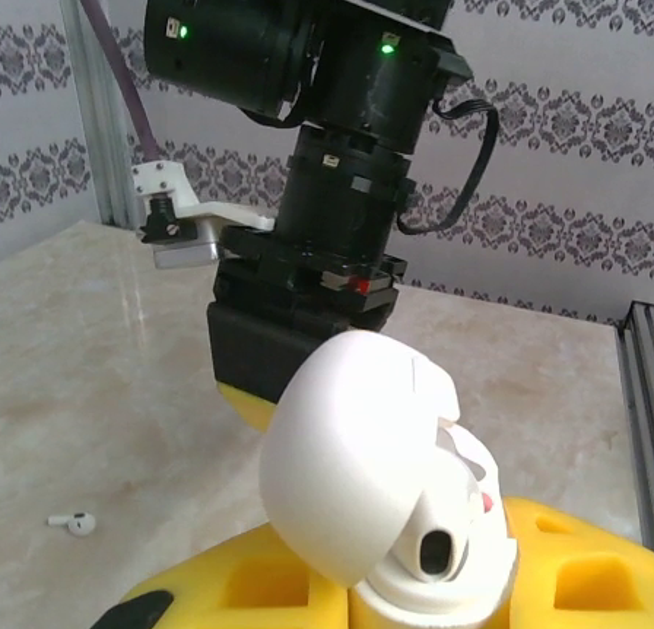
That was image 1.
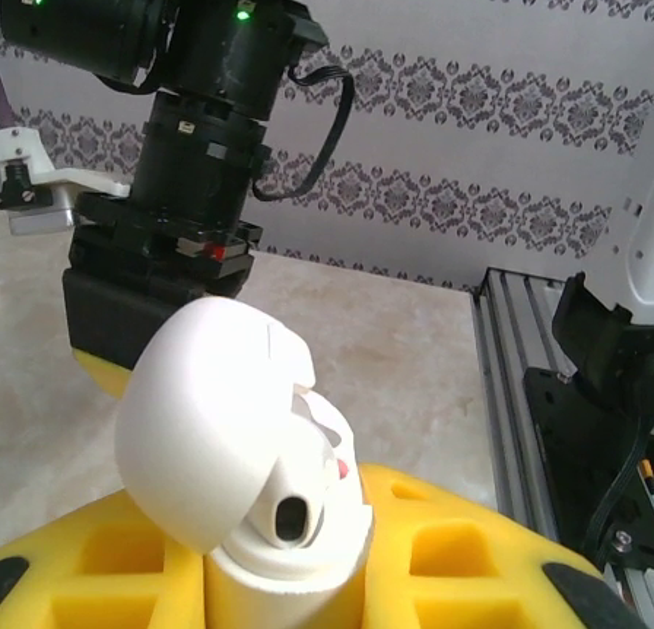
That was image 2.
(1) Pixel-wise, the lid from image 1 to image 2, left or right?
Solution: left
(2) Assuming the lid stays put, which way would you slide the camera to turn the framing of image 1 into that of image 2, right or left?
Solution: right
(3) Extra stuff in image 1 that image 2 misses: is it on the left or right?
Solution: left
